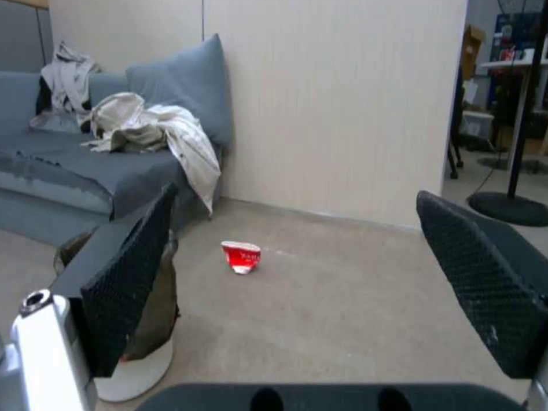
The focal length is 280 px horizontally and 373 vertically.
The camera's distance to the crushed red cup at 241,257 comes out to 107 centimetres.
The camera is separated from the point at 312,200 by 156 centimetres.
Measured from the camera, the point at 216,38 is 146 centimetres away.
